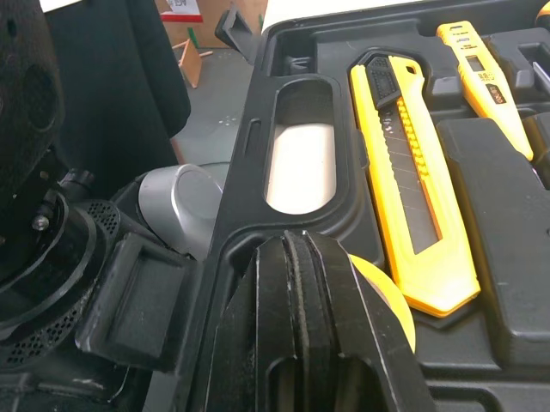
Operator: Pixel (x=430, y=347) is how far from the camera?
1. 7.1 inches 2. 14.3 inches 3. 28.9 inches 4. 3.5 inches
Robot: 4
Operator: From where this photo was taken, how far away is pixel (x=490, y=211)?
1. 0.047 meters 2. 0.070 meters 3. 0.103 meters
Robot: 3
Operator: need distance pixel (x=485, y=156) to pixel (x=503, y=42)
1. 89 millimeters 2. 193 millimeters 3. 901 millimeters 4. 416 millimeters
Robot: 1
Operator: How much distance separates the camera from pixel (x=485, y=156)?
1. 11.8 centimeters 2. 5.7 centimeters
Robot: 1
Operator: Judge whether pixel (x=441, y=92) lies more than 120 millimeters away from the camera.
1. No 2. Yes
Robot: 2
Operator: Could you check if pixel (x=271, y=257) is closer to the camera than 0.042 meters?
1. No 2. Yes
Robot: 1
